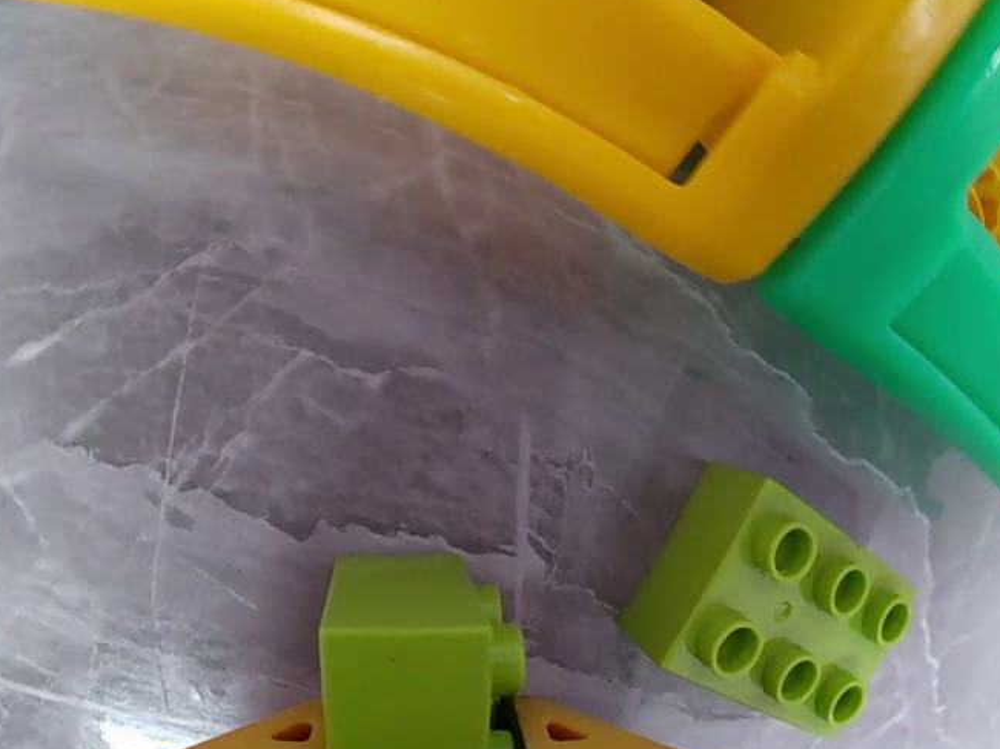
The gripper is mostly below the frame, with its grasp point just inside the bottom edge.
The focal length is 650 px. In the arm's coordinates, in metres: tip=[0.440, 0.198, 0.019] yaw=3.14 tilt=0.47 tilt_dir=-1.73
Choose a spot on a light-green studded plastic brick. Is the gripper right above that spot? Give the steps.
Light-green studded plastic brick: at (401, 666)
Going straight down, the gripper lands at: (439, 723)
Offset right in the image ≈ -0.007 m
Offset up in the image ≈ 0.021 m
Image right, in the arm's axes = (cos(yaw), sin(yaw)) = (cos(3.14), sin(3.14)) = (-1.000, 0.002)
Image up, in the arm's axes = (-sin(yaw), cos(yaw)) = (-0.002, -1.000)
Move = offset right × image right + offset up × image up = -0.007 × (-1.000, 0.002) + 0.021 × (-0.002, -1.000) = (0.007, -0.021) m
New position = tip + move = (0.440, 0.198) + (0.007, -0.021) = (0.447, 0.177) m
Length of the move = √(0.007² + (-0.021)²) = 0.022 m
Lined up (within 0.02 m)? 0.022 ≥ 0.02, so no
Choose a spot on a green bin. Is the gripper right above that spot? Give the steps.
Green bin: at (899, 286)
Going straight down, the gripper lands at: (439, 723)
Offset right in the image ≈ 0.053 m
Offset up in the image ≈ 0.062 m
Image right, in the arm's axes = (cos(yaw), sin(yaw)) = (cos(3.14), sin(3.14)) = (-1.000, 0.002)
Image up, in the arm's axes = (-sin(yaw), cos(yaw)) = (-0.002, -1.000)
Move = offset right × image right + offset up × image up = 0.053 × (-1.000, 0.002) + 0.062 × (-0.002, -1.000) = (-0.053, -0.062) m
New position = tip + move = (0.440, 0.198) + (-0.053, -0.062) = (0.387, 0.136) m
Length of the move = √((-0.053)² + (-0.062)²) = 0.082 m
Lined up (within 0.02 m)? 0.082 ≥ 0.02, so no
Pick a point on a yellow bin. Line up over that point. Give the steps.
Yellow bin: at (331, 23)
Going straight down, the gripper lands at: (439, 723)
Offset right in the image ≈ -0.014 m
Offset up in the image ≈ 0.091 m
Image right, in the arm's axes = (cos(yaw), sin(yaw)) = (cos(3.14), sin(3.14)) = (-1.000, 0.002)
Image up, in the arm's axes = (-sin(yaw), cos(yaw)) = (-0.002, -1.000)
Move = offset right × image right + offset up × image up = -0.014 × (-1.000, 0.002) + 0.091 × (-0.002, -1.000) = (0.014, -0.091) m
New position = tip + move = (0.440, 0.198) + (0.014, -0.091) = (0.454, 0.107) m
Length of the move = √(0.014² + (-0.091)²) = 0.092 m
Lined up before moving (within 0.02 m)? 0.092 ≥ 0.02, so no
